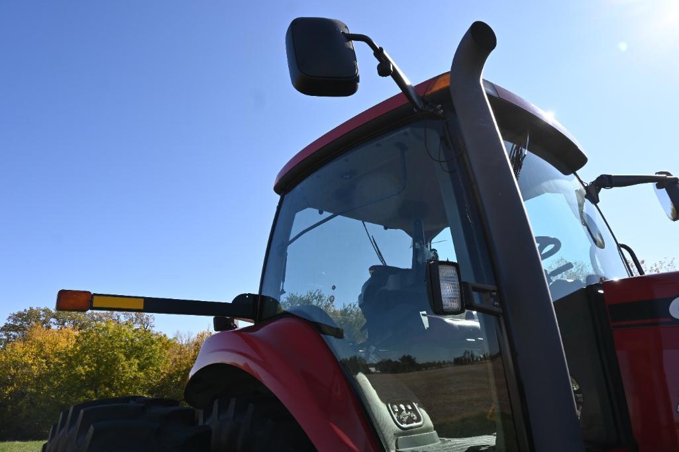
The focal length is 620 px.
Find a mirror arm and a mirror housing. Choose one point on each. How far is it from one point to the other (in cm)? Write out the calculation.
Mirror arm: pixel (391, 71), depth: about 245.1 cm
Mirror housing: pixel (321, 57), depth: about 229.6 cm
Offset across the image: about 27.3 cm
Depth offset = 245.1 - 229.6 = 15.5 cm
Distance = sqrt(offset across the image^2 + depth offset^2) = sqrt(27.3^2 + 15.5^2) = 31.4 cm
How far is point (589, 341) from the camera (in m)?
2.507
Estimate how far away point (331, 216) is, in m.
3.154
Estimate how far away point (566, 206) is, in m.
2.998
